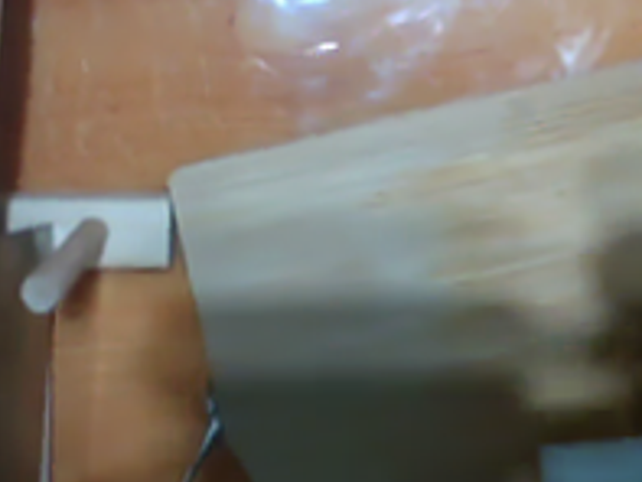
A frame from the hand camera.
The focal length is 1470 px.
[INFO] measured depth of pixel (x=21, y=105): 41.3cm
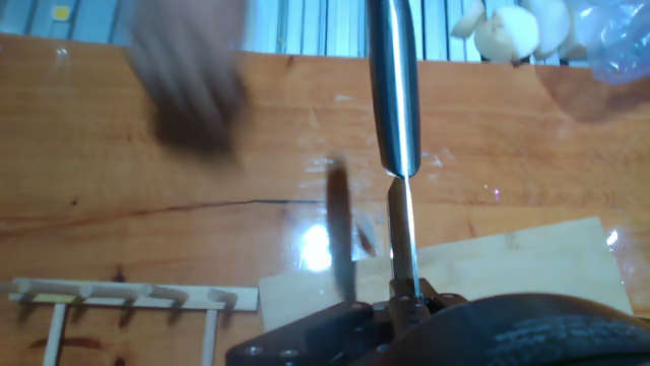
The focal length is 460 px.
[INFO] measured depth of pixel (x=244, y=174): 45.9cm
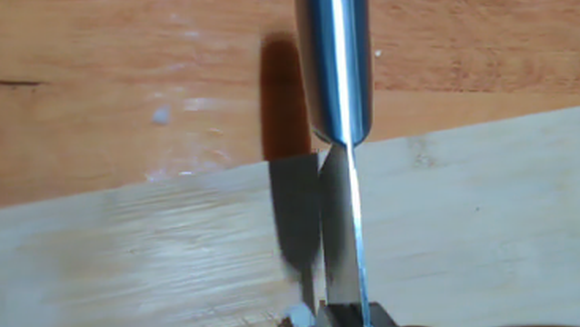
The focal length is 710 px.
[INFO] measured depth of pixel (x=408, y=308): 32.0cm
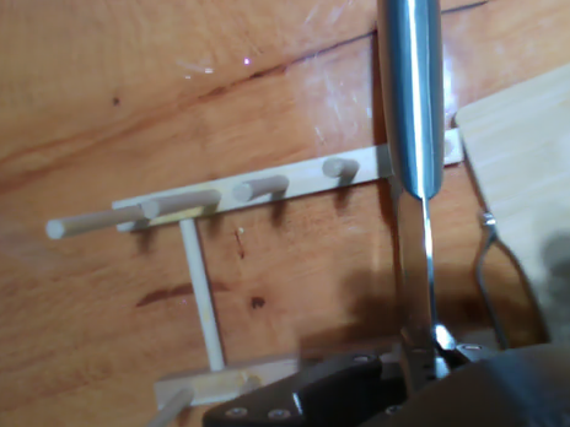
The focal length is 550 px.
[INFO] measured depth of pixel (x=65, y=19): 36.3cm
